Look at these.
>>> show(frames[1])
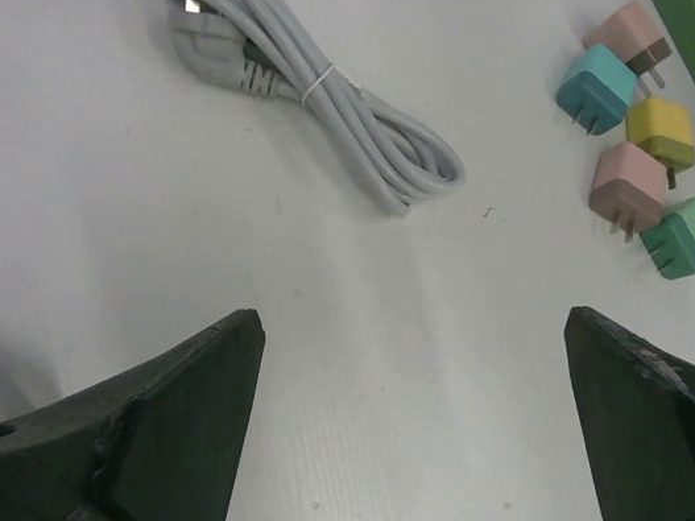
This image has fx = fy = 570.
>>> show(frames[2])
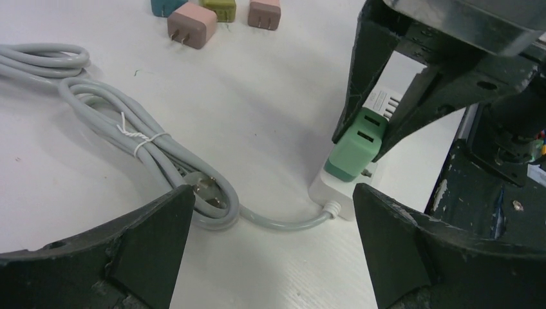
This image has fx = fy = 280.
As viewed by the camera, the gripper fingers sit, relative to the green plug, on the left.
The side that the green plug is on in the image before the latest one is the right.
